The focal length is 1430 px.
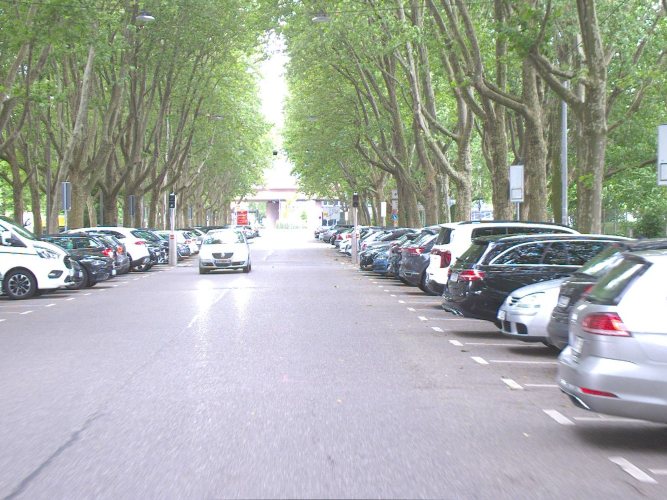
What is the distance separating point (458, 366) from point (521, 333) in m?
2.28

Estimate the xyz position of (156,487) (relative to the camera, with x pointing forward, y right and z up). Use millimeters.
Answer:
(8329, -1034, -1380)

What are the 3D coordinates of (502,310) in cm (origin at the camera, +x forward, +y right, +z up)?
(1964, 232, -83)

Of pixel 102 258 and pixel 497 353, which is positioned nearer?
pixel 497 353

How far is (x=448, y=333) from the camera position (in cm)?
2089

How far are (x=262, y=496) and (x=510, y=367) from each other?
827cm

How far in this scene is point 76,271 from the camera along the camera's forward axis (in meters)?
32.0

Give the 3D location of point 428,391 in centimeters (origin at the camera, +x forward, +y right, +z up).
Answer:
(1344, 90, -132)

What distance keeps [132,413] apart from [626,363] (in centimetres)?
413

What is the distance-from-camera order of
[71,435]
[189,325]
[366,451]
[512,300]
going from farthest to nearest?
[189,325] > [512,300] > [71,435] > [366,451]

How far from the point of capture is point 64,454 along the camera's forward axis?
9.51m

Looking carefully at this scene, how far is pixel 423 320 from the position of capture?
921 inches

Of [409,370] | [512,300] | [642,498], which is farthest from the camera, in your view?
[512,300]

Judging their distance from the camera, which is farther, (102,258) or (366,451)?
(102,258)

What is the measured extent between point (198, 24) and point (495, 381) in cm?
6140

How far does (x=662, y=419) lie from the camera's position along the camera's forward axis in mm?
9469

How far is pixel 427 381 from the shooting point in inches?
562

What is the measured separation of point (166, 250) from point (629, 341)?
42921 millimetres

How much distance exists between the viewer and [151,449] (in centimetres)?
974

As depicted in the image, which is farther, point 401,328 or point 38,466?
point 401,328

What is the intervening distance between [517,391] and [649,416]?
3.99m

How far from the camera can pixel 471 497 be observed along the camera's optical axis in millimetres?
8115

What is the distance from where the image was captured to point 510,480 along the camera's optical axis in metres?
8.70
